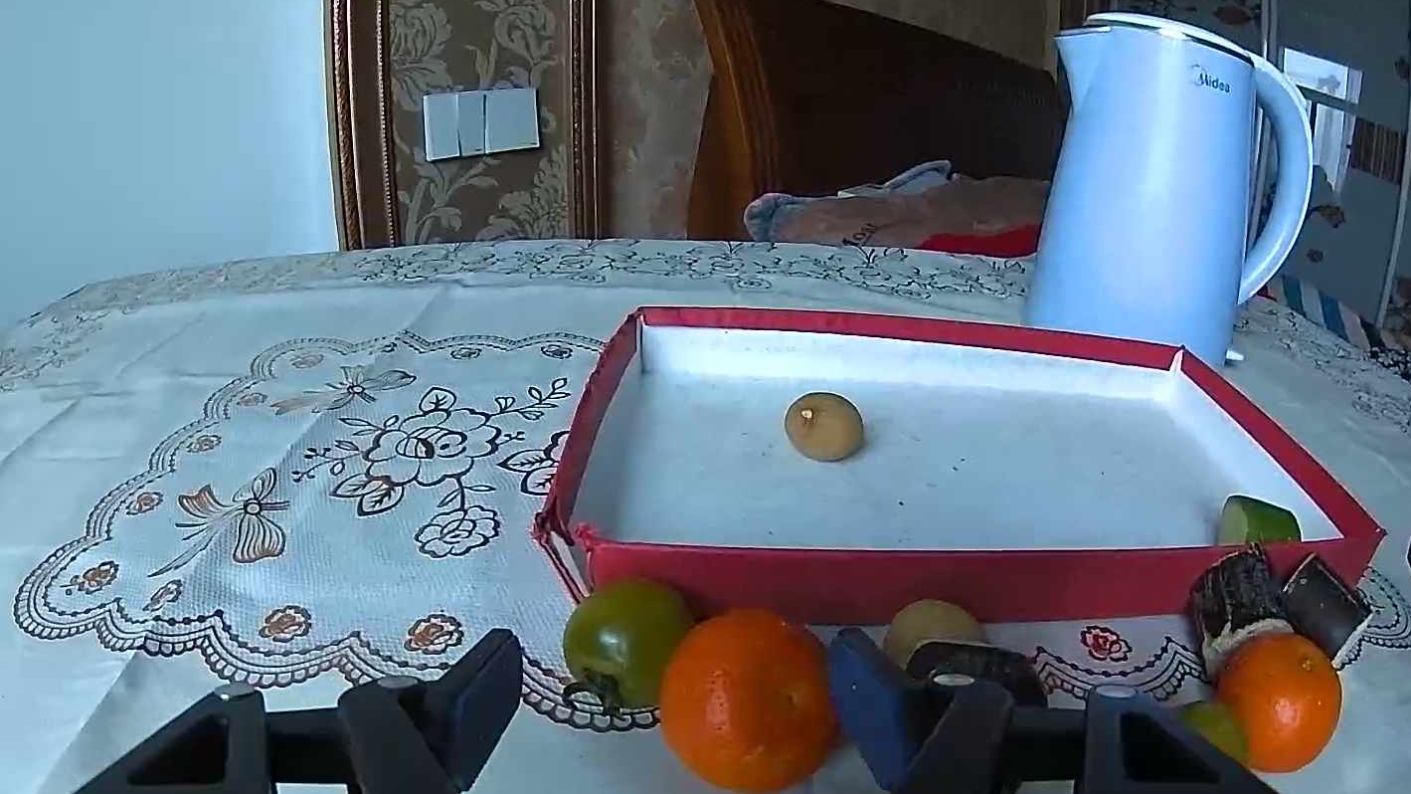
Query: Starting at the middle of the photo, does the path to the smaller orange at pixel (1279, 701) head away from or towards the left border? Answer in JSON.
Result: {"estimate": "away from"}
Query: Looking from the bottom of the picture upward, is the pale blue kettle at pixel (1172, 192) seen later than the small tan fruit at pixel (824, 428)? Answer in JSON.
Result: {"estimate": "yes"}
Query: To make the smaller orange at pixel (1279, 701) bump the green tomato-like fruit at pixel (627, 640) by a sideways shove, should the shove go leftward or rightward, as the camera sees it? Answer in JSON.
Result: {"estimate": "leftward"}
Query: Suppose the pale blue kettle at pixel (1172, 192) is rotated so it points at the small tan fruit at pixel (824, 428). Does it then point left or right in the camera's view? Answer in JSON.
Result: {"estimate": "left"}
